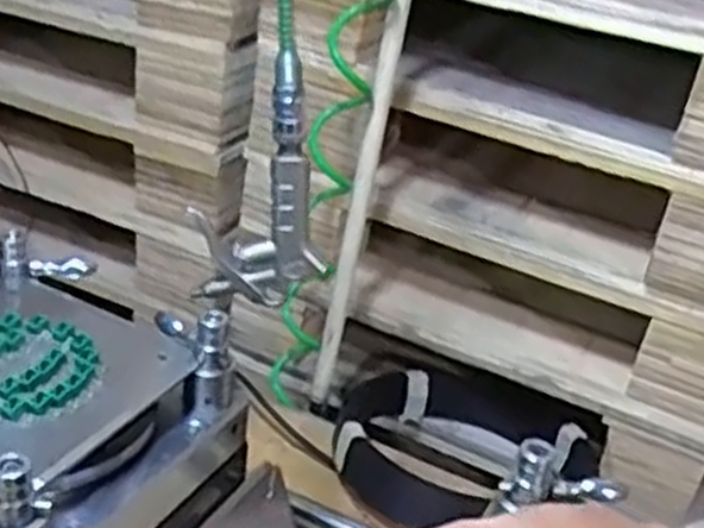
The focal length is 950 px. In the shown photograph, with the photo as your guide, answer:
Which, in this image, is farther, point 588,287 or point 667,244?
point 588,287

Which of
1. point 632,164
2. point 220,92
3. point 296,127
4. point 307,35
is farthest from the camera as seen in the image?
point 220,92

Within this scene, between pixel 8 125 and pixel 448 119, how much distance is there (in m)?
0.784

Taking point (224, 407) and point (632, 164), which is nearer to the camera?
point (224, 407)

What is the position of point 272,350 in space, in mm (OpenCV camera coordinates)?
(-97, 106, 1163)

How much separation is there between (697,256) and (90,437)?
576 millimetres

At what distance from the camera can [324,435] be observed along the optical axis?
1.004 meters

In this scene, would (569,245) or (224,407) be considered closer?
(224,407)

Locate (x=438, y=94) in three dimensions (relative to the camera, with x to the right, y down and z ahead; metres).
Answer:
(0.083, -0.164, 0.919)

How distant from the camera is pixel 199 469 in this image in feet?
2.007

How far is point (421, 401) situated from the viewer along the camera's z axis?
3.490ft

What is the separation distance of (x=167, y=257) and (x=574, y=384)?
555 mm

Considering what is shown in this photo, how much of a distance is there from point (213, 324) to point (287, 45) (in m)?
0.184

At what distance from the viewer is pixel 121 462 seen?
56.5 cm

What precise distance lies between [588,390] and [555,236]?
0.162 meters

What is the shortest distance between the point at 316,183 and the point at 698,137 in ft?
1.203

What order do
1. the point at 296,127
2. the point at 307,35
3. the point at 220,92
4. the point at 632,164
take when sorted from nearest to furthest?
the point at 296,127
the point at 632,164
the point at 307,35
the point at 220,92

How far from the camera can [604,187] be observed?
3.412 feet

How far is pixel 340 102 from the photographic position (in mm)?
912

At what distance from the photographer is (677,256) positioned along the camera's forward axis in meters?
0.875

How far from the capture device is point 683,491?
0.948 meters

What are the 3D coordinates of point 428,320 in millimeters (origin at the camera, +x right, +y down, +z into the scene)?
(82, 61, 1024)

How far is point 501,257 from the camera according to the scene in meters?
0.978
